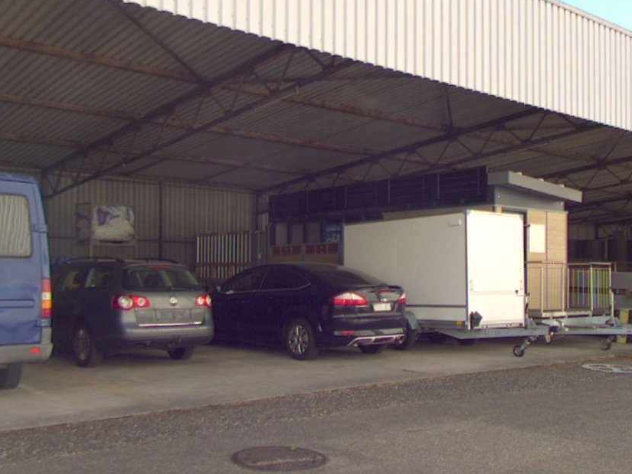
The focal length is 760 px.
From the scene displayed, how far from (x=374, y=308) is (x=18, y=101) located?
28.2 ft

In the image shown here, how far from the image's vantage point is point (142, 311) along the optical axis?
1004 cm

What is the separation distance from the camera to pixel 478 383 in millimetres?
9521

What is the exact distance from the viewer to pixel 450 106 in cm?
1776

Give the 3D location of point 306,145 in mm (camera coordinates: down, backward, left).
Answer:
(-2431, -20994, 284)

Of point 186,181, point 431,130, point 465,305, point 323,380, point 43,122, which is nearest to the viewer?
point 323,380

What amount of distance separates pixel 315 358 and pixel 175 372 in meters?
2.52

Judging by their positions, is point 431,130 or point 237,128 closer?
point 237,128

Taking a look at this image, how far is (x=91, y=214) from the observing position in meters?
17.6

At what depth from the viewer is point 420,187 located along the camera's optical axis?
16.2 metres

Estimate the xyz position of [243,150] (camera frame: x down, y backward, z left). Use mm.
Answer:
(-2297, -21111, 2043)

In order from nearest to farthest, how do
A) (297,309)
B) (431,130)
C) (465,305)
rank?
1. (297,309)
2. (465,305)
3. (431,130)

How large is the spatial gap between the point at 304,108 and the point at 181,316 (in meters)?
8.23

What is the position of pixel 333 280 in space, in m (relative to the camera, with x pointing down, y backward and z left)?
(0.64, -11.67, -0.26)

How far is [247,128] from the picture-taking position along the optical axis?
743 inches

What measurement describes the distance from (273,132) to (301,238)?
306 cm

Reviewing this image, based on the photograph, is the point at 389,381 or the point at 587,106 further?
the point at 587,106

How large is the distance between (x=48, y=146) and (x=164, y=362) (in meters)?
10.5

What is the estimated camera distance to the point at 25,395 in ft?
26.4

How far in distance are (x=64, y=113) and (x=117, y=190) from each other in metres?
6.13

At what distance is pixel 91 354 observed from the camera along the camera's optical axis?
10.3 meters

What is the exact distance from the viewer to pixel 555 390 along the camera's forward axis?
920 cm

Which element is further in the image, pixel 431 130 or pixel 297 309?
pixel 431 130
